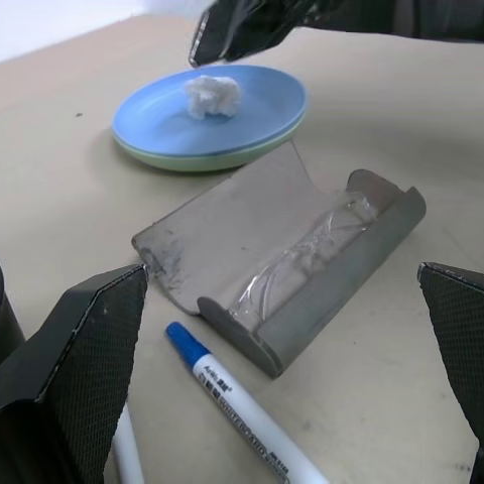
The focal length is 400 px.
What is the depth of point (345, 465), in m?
0.171
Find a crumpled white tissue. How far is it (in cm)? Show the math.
Pixel: (209, 93)
Opposite edges: (187, 99), (240, 93)
Apparent span = sqrt((240 - 187)^2 + (99 - 93)^2) = 53 px
True span ≈ 5.3 cm
Depth = focal length * true span / apparent span = 400 * 5.3 / 53 = 40.0 cm
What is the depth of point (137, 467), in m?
0.177
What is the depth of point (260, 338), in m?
0.191
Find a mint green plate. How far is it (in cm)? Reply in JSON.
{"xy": [219, 159], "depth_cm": 33.2}
